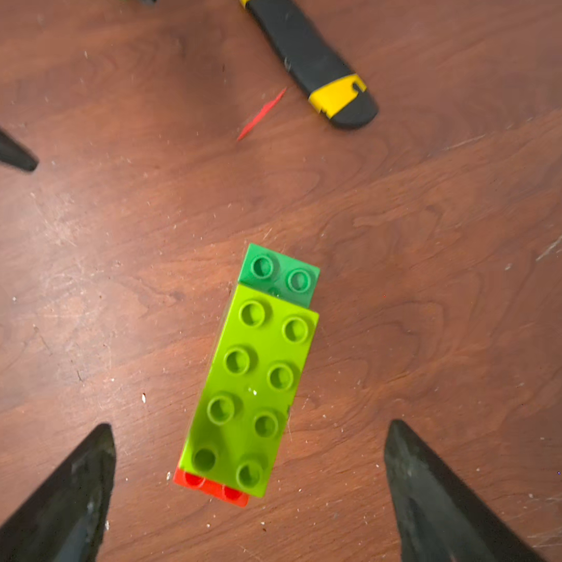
Q1. how much do we translate the arm in the plane at right angles to the fingers to target the black-and-yellow utility knife
Roughly is fine.
A1. 0.04 m to the right, 0.09 m up

Q2. Question for the scene: gripper goes 0.5 m ahead in its facing direction — is the black-and-yellow utility knife still beyond it? True or false?
A2. false

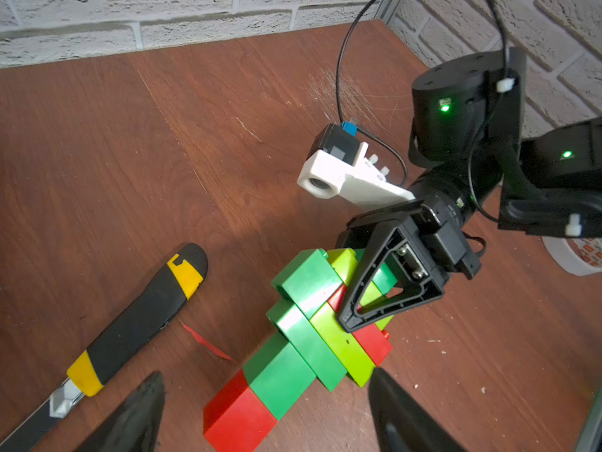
Q3. Question for the scene: gripper goes 0.2 m ahead in its facing direction — is the thin red scrap still beyond it? True or false?
A3. false

